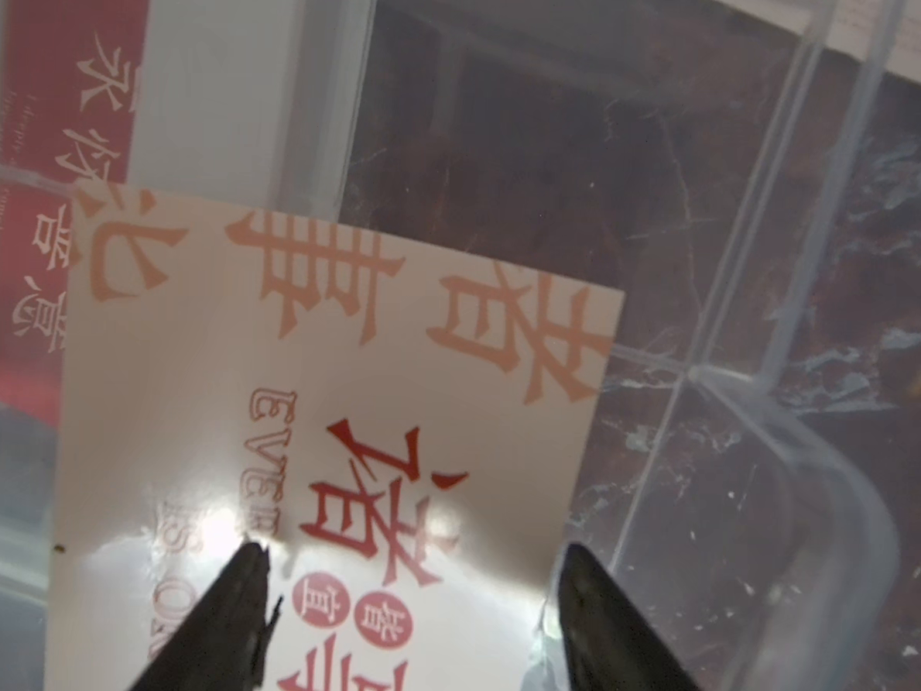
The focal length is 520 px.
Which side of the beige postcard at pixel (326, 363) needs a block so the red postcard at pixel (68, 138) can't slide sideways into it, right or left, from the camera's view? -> Left.
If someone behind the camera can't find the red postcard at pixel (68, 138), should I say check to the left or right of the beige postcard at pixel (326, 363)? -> Left.
